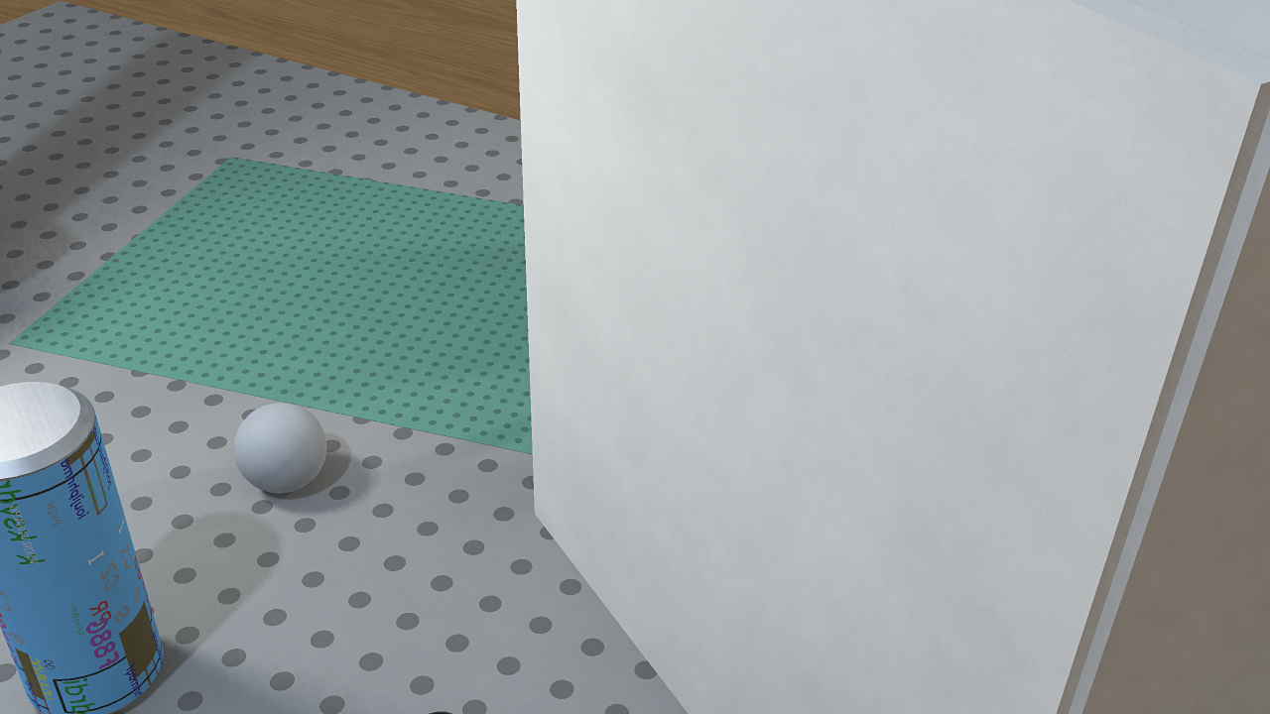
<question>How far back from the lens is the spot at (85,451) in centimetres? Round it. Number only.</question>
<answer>45</answer>
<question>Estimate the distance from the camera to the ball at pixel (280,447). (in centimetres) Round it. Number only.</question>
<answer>60</answer>
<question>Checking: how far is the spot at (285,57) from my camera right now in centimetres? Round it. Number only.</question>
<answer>333</answer>
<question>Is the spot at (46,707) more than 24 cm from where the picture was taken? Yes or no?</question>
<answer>yes</answer>
